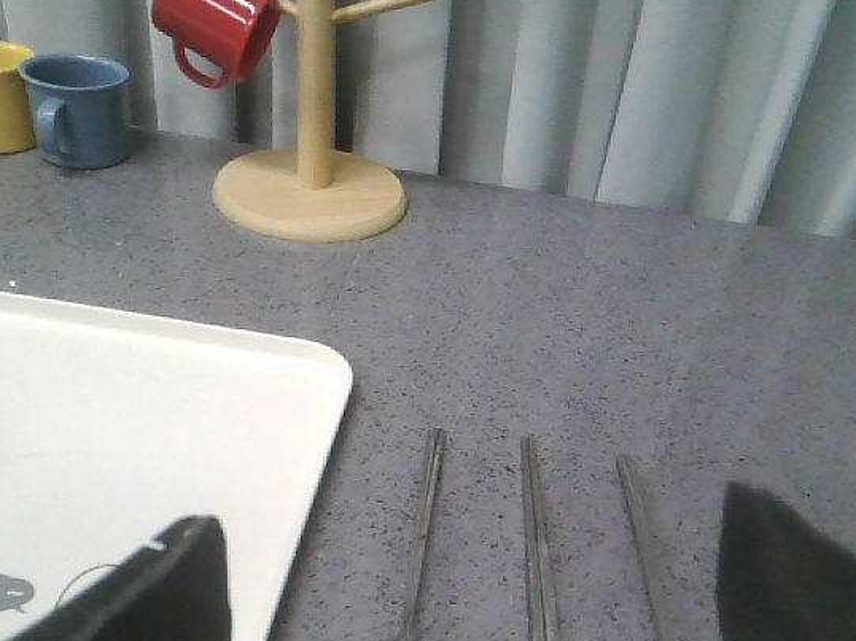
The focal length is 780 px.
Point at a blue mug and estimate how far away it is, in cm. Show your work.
Location: (78, 96)
Edge pixels: (74, 54), (74, 167)
Span in pixels = 167 - 54 = 113 px
Actual span ≈ 9.0 cm
Depth = focal length × actual span / span in pixels = 780 × 9.0 / 113 = 62.1 cm
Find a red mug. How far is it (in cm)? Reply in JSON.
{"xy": [226, 24], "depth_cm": 52.0}
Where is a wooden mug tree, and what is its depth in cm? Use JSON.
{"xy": [315, 191], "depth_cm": 60.7}
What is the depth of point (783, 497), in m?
0.42
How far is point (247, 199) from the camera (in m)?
0.58
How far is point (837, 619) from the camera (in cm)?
8.4
